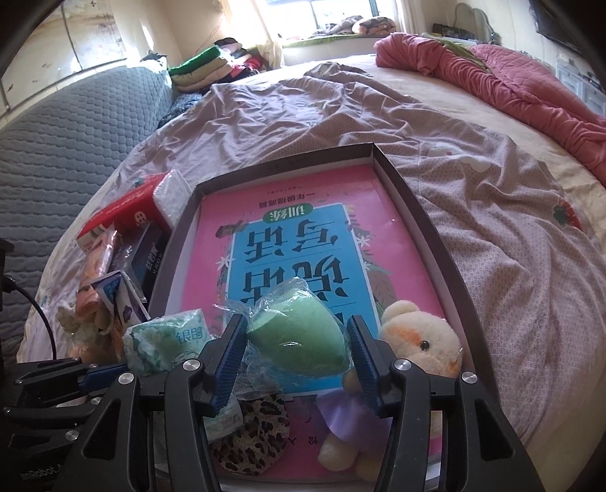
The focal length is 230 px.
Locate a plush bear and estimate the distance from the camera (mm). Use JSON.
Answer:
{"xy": [420, 340], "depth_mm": 100}

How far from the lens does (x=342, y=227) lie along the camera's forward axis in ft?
0.678

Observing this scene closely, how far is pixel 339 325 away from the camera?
4.38 inches

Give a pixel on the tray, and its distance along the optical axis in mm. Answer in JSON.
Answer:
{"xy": [427, 226], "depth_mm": 156}

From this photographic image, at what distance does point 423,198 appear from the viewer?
20.6 centimetres

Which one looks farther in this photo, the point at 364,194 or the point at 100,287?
the point at 364,194

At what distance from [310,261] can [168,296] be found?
0.428 feet

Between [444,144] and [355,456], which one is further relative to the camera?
[444,144]

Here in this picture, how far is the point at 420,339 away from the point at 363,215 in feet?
0.444

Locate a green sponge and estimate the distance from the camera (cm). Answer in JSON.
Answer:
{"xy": [299, 336], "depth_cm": 9.9}

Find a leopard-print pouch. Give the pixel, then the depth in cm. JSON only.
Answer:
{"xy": [250, 439], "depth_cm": 9.9}

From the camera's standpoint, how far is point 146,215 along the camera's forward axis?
0.203 m

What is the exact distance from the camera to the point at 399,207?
202mm

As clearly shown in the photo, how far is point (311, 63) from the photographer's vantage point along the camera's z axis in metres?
1.107

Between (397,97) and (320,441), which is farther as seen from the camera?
(397,97)

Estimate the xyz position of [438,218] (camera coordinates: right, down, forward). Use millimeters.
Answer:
(129, -38, 186)

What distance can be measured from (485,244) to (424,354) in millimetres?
122

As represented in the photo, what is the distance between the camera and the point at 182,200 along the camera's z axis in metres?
0.243

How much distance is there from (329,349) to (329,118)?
339 mm

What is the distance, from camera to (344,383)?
0.348 ft

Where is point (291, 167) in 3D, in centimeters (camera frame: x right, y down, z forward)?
(-0.9, -10.9, 26.1)
